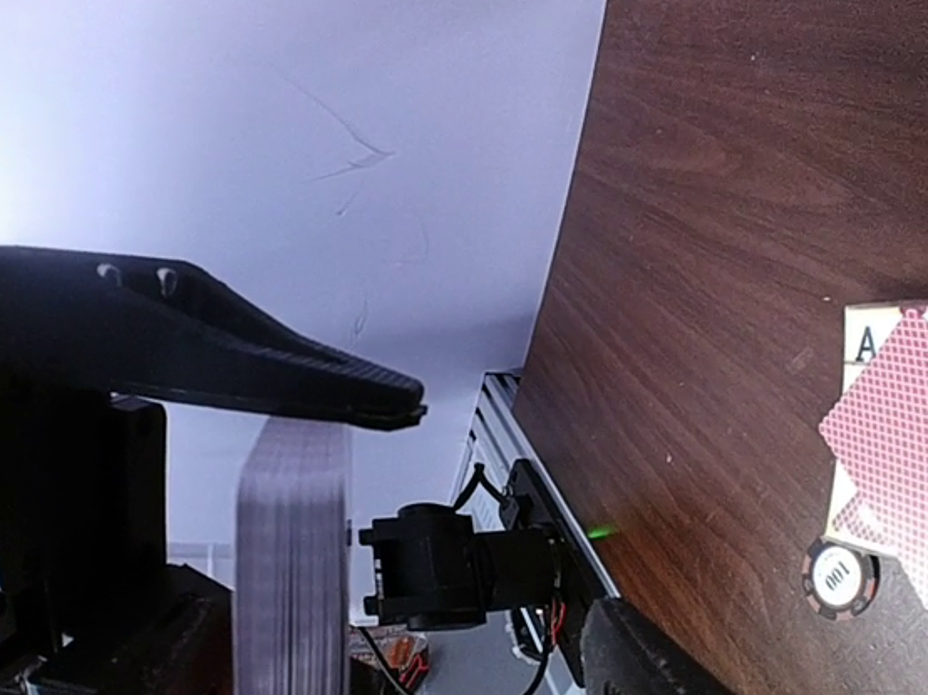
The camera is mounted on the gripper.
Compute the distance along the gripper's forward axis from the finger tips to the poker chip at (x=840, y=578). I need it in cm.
around 5.5 cm

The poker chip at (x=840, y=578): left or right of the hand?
right

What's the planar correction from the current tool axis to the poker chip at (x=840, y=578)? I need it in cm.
right 18.2 cm, down 7.6 cm

